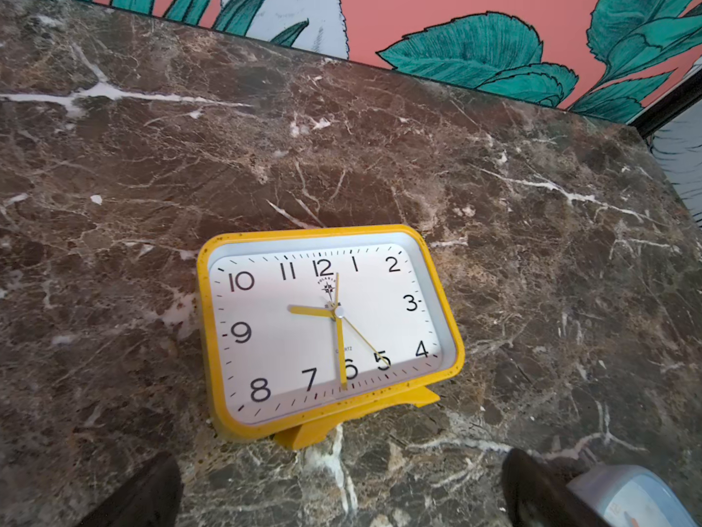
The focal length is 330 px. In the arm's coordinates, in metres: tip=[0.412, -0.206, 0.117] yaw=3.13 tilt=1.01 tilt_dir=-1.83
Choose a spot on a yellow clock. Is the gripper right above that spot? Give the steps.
Yellow clock: pixel (329, 325)
Spot straight below the gripper: (271, 470)
Offset right in the picture ≈ 0.021 m
Offset up in the picture ≈ 0.068 m
Picture right, in the arm's axes = (cos(yaw), sin(yaw)) = (cos(3.13), sin(3.13)) = (-1.000, 0.012)
Picture up, in the arm's axes = (-sin(yaw), cos(yaw)) = (-0.012, -1.000)
Move = offset right * picture right + offset up * picture up = 0.021 * (-1.000, 0.012) + 0.068 * (-0.012, -1.000) = (-0.022, -0.068) m
New position = tip + move = (0.412, -0.206) + (-0.022, -0.068) = (0.390, -0.274) m
Length of the move = sqrt((-0.022)^2 + (-0.068)^2) = 0.071 m
Lined up (within 0.02 m)? 0.071 >= 0.02, so no
